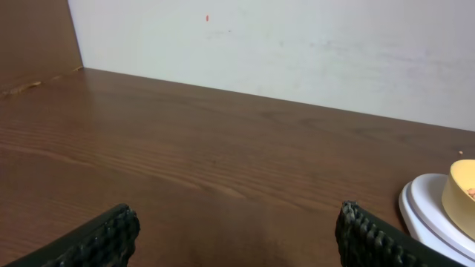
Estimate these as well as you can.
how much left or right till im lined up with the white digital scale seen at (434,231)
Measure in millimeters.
right 220 mm

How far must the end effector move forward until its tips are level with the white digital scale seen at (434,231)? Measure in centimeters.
12.3 cm

